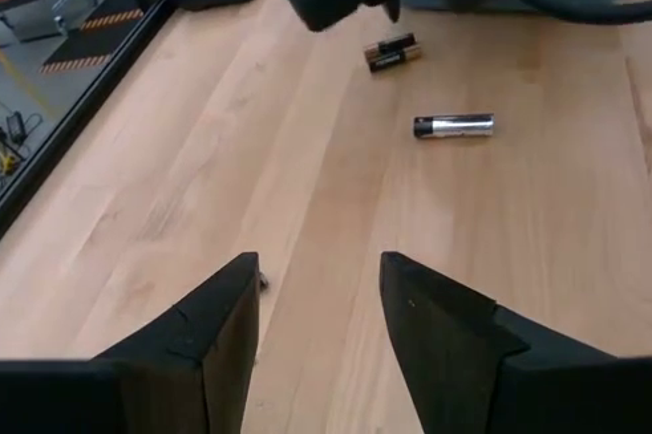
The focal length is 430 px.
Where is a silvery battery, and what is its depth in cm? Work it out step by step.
Location: (452, 125)
Edge pixels: (413, 127), (493, 124)
Span in pixels = √((493 − 413)² + (127 − 124)²) = 80 px
True span ≈ 4.8 cm
Depth = focal length × true span / span in pixels = 430 × 4.8 / 80 = 25.8 cm
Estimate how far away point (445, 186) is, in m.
0.26
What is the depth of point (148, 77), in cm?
50.2
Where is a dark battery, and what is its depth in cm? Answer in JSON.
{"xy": [395, 57], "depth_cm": 34.9}
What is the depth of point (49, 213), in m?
0.40
